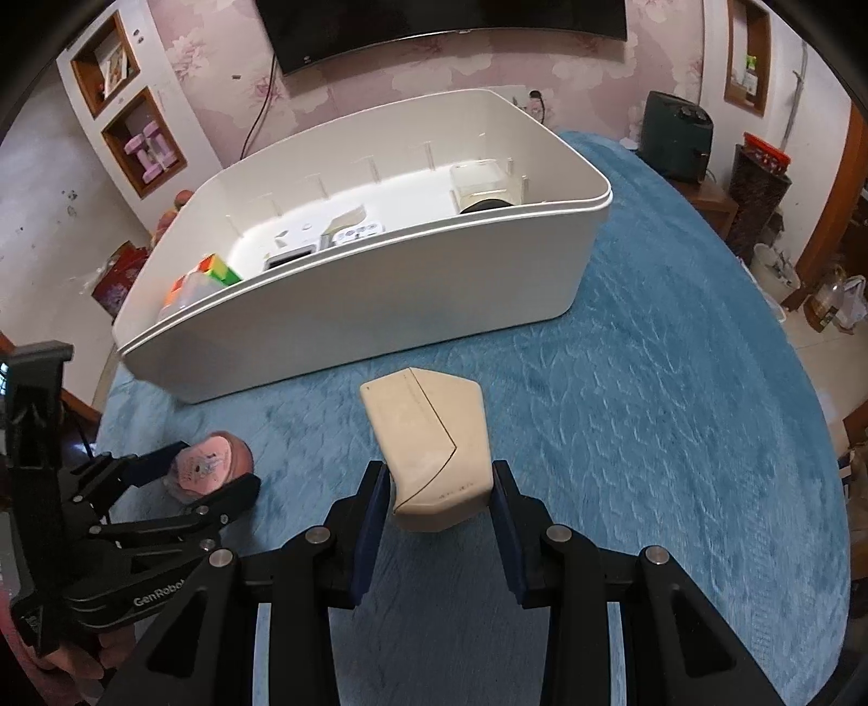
**How long does the beige case measure from end to end?**
Roughly 5.9 cm.

**Along the viewing direction, how far away is the beige case?**
Roughly 11.0 cm.

**How about the beige case, does it exceed 2.1 cm across?**
Yep.

